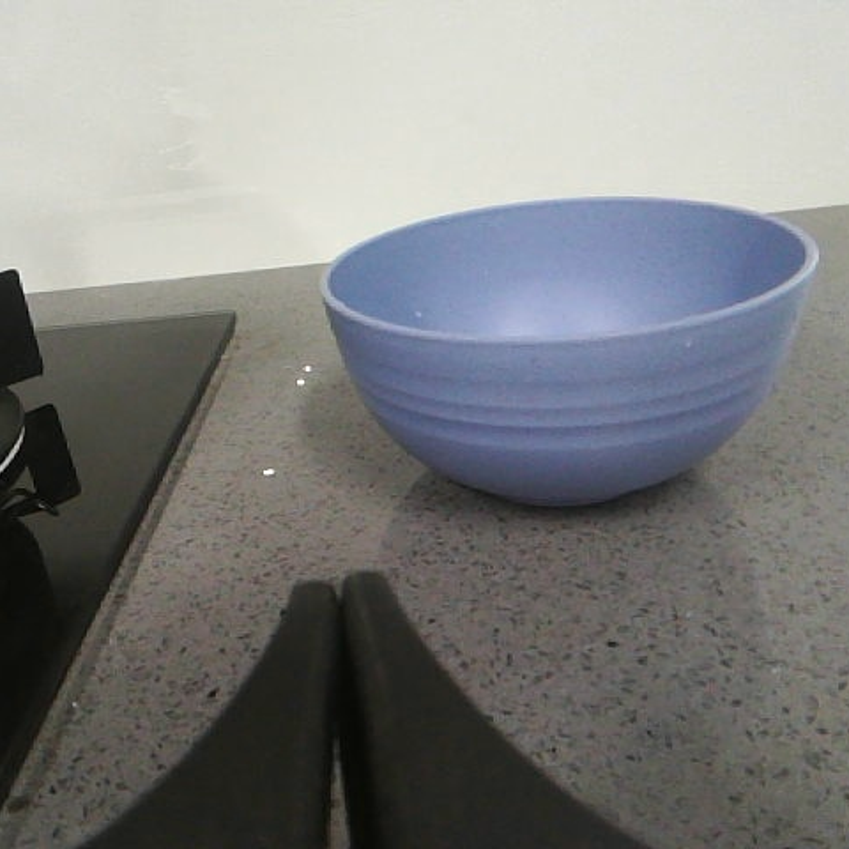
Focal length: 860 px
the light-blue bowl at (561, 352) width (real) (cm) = 12.4
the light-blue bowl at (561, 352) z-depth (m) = 0.212
